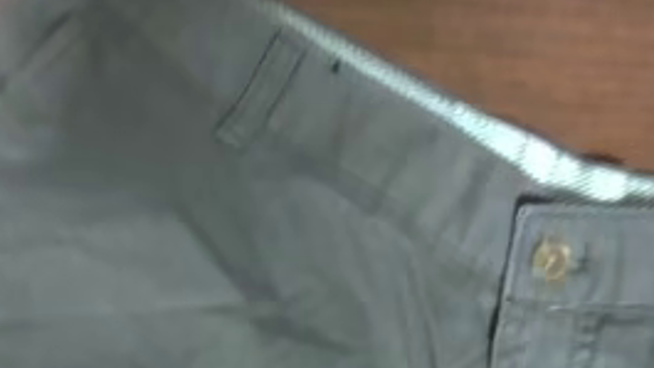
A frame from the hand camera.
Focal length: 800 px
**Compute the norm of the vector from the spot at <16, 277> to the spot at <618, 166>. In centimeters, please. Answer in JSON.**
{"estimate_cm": 23.1}

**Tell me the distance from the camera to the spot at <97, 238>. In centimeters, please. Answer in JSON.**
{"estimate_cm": 28.8}

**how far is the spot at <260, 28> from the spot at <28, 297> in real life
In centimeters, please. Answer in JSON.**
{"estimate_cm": 13.2}

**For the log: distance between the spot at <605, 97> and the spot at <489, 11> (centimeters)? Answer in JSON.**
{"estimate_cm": 5.6}

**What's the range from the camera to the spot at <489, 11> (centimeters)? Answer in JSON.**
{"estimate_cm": 32.2}

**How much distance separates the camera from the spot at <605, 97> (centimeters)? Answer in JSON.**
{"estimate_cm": 32.4}

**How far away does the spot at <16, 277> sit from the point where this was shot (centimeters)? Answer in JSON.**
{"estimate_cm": 28.2}

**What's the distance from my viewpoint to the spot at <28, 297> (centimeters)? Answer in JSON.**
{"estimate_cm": 28.1}

